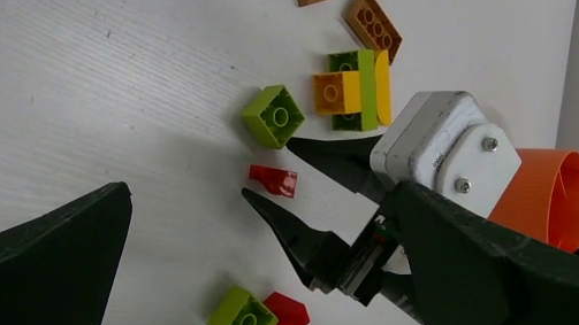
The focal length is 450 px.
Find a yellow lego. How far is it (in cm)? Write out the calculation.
Position in the image: (337, 95)
Opposite edges: (315, 94), (361, 92)
Apparent size = sqrt((361 - 315)^2 + (94 - 92)^2) = 46 px
True size ≈ 3.6 cm
Distance = focal length * true size / apparent size = 450 * 3.6 / 46 = 35.2 cm
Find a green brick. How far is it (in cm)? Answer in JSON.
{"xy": [241, 319], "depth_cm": 29.2}
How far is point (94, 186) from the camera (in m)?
0.25
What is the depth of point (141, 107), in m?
0.26
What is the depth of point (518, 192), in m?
0.47
